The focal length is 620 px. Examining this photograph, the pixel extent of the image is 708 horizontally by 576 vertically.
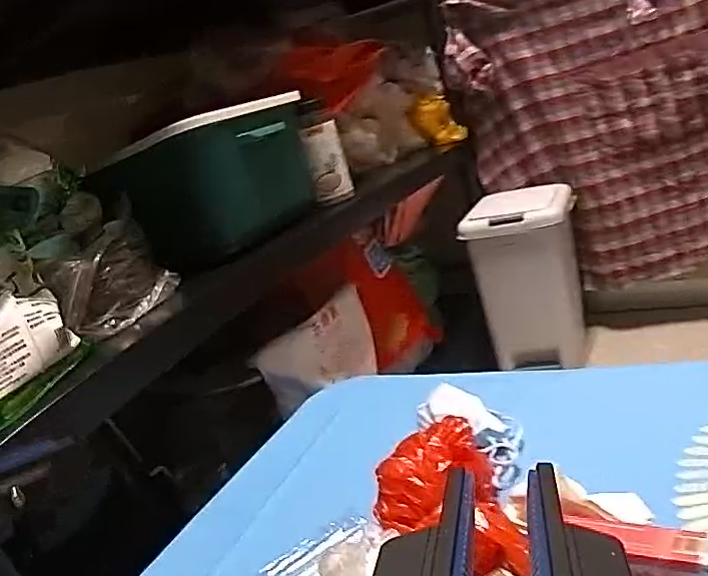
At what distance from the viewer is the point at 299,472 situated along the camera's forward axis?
0.53m

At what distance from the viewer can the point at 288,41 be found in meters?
0.92

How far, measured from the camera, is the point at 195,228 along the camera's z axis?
0.68 meters

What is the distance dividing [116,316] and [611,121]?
95.7cm

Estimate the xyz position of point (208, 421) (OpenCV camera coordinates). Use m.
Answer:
(-0.184, 0.159, 0.737)

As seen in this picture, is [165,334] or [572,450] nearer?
[572,450]

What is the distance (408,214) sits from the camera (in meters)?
1.06

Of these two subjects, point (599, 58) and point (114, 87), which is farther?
point (599, 58)

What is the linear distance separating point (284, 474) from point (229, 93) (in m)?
0.60

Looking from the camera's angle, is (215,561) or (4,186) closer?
(215,561)

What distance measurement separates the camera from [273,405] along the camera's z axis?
0.77 m

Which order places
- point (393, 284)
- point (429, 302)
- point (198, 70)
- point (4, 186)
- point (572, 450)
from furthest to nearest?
point (429, 302), point (393, 284), point (198, 70), point (4, 186), point (572, 450)

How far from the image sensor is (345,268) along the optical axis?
965mm

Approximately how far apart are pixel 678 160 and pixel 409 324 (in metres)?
0.61

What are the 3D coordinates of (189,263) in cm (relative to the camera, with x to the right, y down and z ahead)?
(-19.1, -2.9, 69.6)

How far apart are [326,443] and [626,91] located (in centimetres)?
89.9

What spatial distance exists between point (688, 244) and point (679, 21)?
451mm

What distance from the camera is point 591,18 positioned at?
1.04m

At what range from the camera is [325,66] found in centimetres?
90.5

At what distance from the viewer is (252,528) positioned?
1.540 ft

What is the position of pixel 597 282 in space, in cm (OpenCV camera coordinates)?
(49.9, -1.4, 120.0)

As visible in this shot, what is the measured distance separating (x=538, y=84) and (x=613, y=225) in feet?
1.06

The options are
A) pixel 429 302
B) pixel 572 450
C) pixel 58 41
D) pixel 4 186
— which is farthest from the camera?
pixel 429 302
